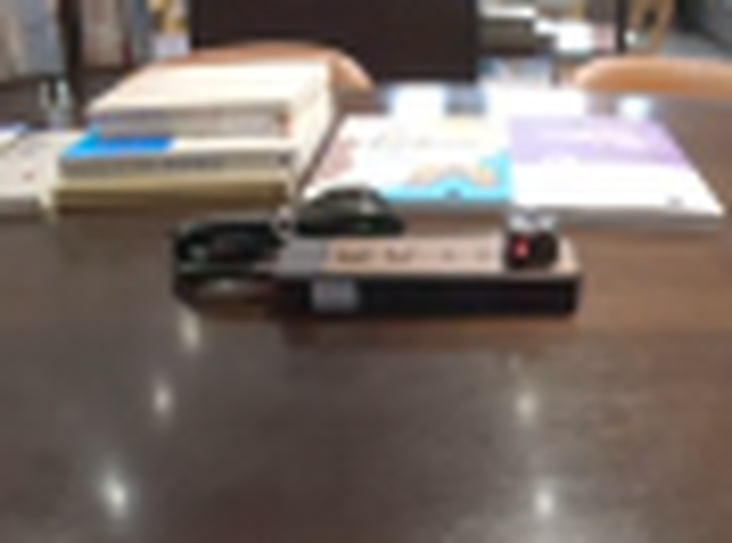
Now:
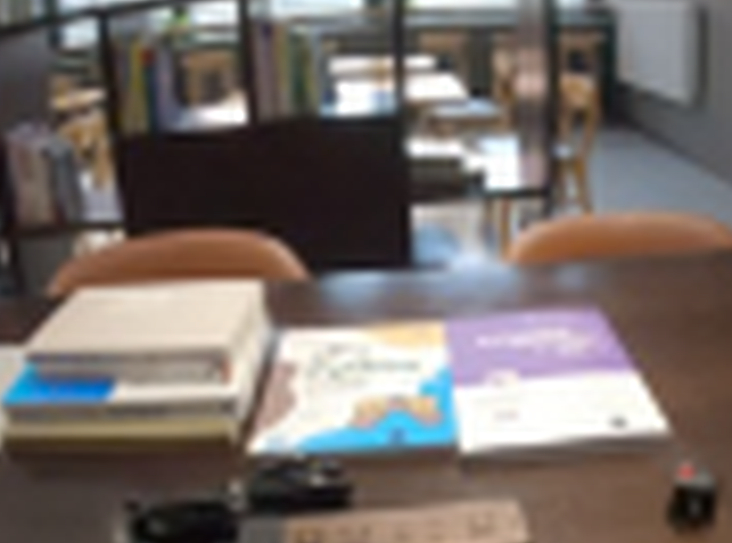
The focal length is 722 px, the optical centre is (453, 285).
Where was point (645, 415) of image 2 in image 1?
[701, 200]
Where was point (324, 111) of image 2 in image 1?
out of view
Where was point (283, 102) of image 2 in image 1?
out of view
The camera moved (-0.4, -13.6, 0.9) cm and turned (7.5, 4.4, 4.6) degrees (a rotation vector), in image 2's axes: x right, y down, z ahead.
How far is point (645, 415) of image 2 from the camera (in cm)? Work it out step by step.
Match in image 1: (701, 200)
Lens distortion: too large to triangulate
Estimated depth ≈ 66.8 cm
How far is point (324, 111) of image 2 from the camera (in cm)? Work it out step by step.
Match in image 1: out of view, so can't triangulate
Estimated depth ≈ 182.5 cm
